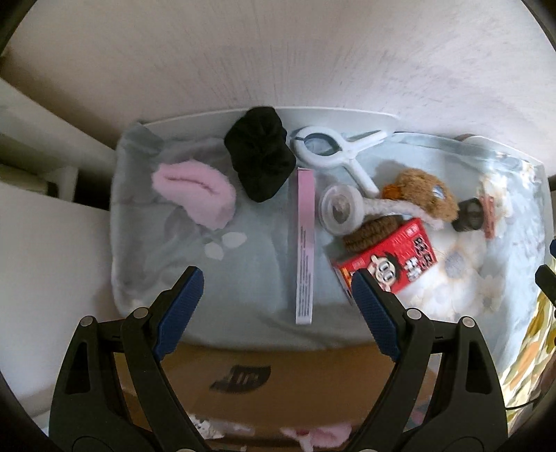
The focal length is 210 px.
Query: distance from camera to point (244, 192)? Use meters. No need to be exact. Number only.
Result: 0.16
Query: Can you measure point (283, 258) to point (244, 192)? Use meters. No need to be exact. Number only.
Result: 0.06
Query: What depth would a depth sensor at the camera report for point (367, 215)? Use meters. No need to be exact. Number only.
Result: 0.15
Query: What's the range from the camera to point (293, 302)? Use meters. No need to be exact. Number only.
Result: 0.16
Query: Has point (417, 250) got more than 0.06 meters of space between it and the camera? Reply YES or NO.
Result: YES.
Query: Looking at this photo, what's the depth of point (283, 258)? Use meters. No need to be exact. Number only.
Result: 0.16
